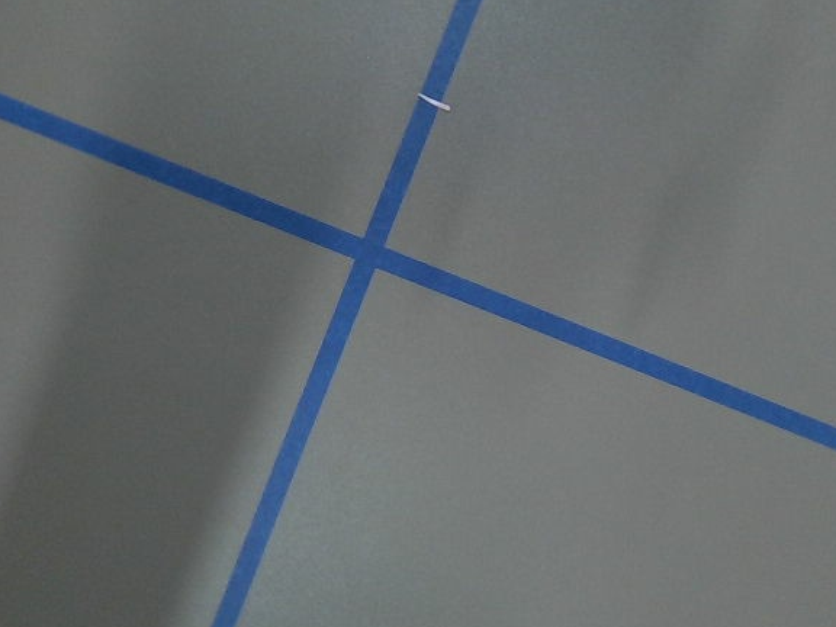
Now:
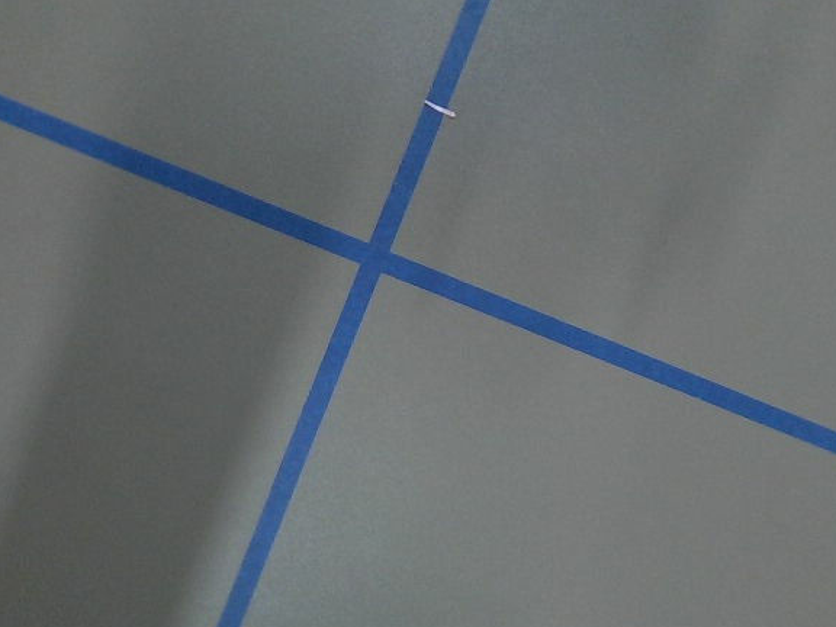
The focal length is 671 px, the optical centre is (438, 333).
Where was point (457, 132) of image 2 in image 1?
[452, 126]
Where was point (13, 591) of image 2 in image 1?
[8, 589]
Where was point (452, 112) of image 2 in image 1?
[446, 105]
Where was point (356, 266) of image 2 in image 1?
[350, 261]
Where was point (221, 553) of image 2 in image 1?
[216, 551]
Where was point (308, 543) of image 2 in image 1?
[303, 541]
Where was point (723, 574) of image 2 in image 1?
[723, 571]
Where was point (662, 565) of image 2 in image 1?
[661, 563]
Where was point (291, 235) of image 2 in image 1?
[284, 231]
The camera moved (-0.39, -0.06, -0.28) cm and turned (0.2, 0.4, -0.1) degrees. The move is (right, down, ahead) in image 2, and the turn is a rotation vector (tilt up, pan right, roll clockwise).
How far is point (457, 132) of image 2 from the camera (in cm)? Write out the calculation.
Match in image 1: (452, 126)
Lens distortion: small
Without the rotation = (452, 126) rotated by (-0.2, -0.4, 0.1) degrees = (448, 129)
Shift in x = 448 - 457 = -9 px, too small to triangulate
Estimated depth ≈ 30.0 cm
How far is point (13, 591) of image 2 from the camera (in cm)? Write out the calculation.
Match in image 1: (8, 589)
Lens distortion: small
Without the rotation = (8, 589) rotated by (-0.2, -0.4, 0.1) degrees = (0, 592)
Shift in x = 0 - 13 = -13 px
Pixels from centre = 0 - 438 = -438 px
Depth = (focal length · move right - pixels from centre · move ahead) / shift = (671 · (-0.39) - (-438) · (-0.28)) / (-13) = (-261.69 - 122.64) / (-13) = -384.33 / (-13) = 29.6 cm
